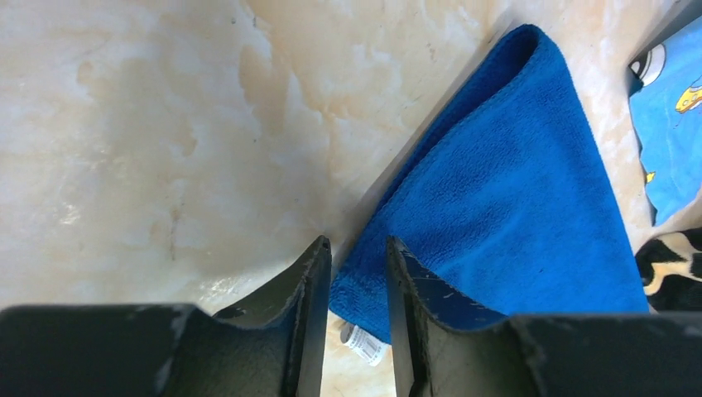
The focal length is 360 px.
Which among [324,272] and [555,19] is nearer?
[324,272]

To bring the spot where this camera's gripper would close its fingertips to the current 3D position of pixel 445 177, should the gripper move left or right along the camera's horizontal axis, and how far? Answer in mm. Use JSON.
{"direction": "right", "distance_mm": 40}

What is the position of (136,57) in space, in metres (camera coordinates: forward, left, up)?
(0.100, 0.063, 0.040)

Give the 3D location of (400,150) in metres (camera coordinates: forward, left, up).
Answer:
(0.153, -0.018, 0.020)

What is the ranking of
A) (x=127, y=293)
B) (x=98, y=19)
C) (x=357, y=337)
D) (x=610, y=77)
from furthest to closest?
1. (x=610, y=77)
2. (x=357, y=337)
3. (x=127, y=293)
4. (x=98, y=19)

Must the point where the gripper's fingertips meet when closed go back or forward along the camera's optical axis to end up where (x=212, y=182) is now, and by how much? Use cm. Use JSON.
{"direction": "back", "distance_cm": 2.7}

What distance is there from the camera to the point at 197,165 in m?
0.118

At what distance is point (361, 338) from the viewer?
17.5 cm

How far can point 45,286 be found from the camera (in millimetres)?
111

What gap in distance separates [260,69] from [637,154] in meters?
0.256

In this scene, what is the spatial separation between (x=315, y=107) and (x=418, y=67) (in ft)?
0.150

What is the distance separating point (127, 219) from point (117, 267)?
18 mm

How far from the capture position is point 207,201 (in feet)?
0.406

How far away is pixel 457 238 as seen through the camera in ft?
0.573

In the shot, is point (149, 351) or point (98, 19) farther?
point (98, 19)

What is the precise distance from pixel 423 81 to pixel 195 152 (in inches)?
3.58

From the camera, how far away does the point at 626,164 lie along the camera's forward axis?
0.239 meters

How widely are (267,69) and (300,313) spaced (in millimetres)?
80

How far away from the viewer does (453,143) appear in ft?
0.511

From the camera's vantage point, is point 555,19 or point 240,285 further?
point 555,19

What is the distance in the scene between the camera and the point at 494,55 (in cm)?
15.3

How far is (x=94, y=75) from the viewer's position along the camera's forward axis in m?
0.098

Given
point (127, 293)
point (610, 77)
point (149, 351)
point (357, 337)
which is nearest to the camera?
point (149, 351)

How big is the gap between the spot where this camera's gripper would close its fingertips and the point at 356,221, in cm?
1.1

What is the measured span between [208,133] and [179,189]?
0.021 m

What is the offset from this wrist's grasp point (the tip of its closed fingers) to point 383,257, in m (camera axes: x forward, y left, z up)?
(0.012, -0.012, -0.007)

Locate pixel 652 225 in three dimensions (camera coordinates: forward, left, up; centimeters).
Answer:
(29.2, -24.4, -2.2)
